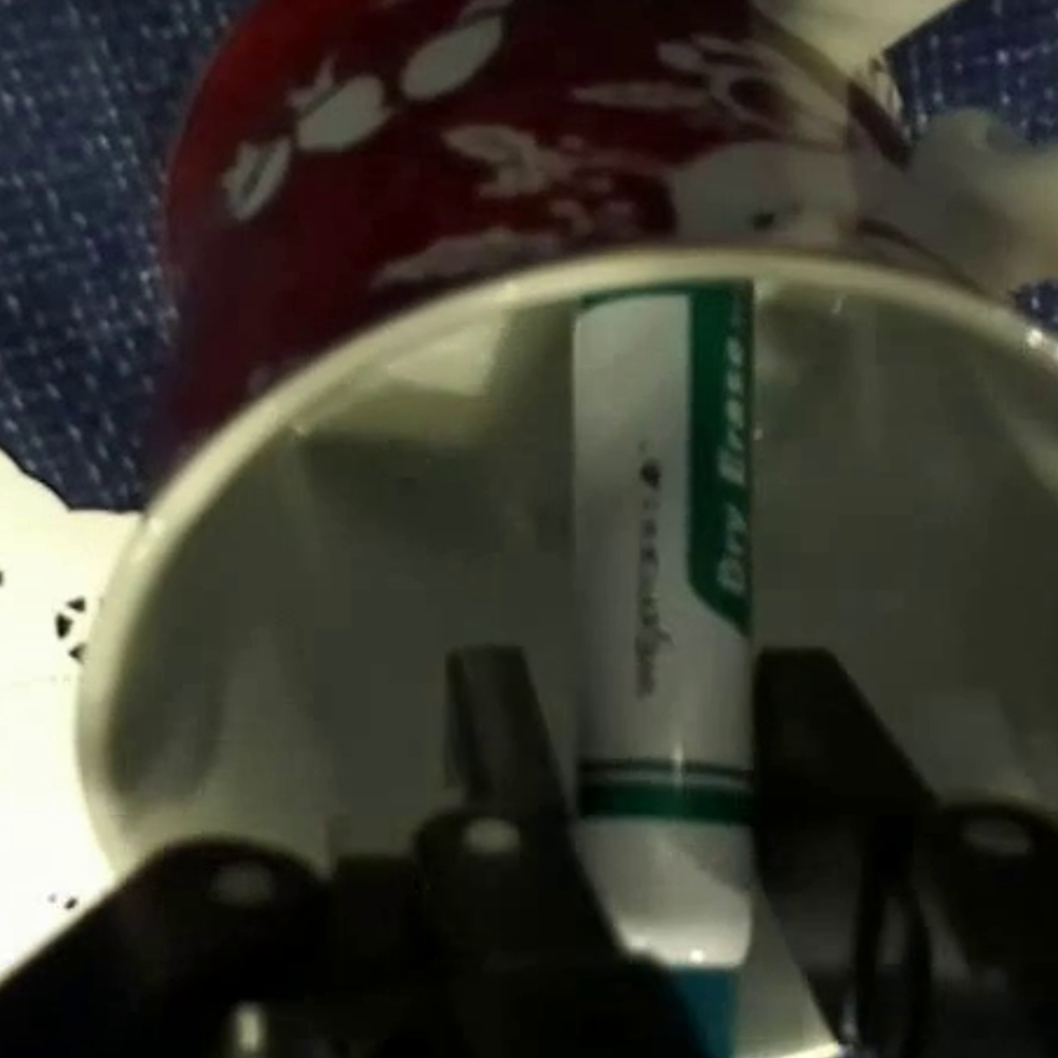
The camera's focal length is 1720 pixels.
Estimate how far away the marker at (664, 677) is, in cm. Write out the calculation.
Actual size ≈ 1.5 cm
Endpoints: (586, 677), (750, 677)
Apparent size = 750 − 586 = 164 px
Depth = focal length × actual size / apparent size = 1720 × 1.5 / 164 = 15.7 cm
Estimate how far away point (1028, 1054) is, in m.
0.101
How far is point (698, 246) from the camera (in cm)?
11.5
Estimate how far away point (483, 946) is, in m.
0.109
